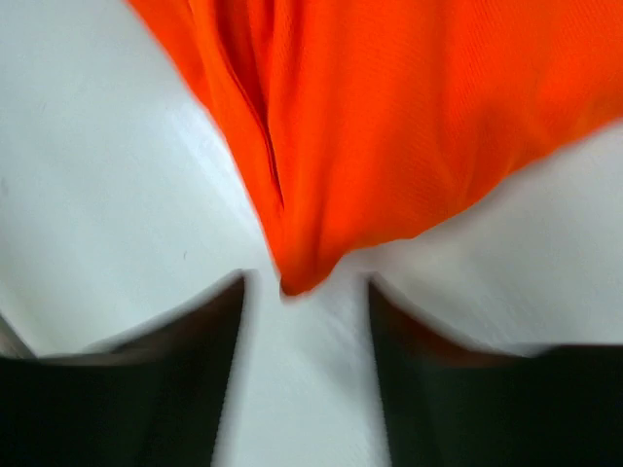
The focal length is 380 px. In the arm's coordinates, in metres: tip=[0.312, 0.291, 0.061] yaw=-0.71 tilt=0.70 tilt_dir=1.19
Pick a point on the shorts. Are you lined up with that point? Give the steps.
Shorts: at (389, 126)
Where the gripper would land if it went straight down: (318, 265)
Gap right in the picture ≈ 0.029 m
Gap up in the picture ≈ 0.059 m
Picture right, in the arm's axes = (cos(yaw), sin(yaw)) = (cos(-0.71), sin(-0.71)) = (0.758, -0.652)
Picture up, in the arm's axes = (-sin(yaw), cos(yaw)) = (0.652, 0.758)
Move = gap right × picture right + gap up × picture up = 0.029 × (0.758, -0.652) + 0.059 × (0.652, 0.758) = (0.060, 0.026) m
New position = tip + move = (0.312, 0.291) + (0.060, 0.026) = (0.372, 0.317) m
Distance to move = √(0.060² + 0.026²) = 0.065 m
Lined up (within 0.02 m)? 0.065 ≥ 0.02, so no
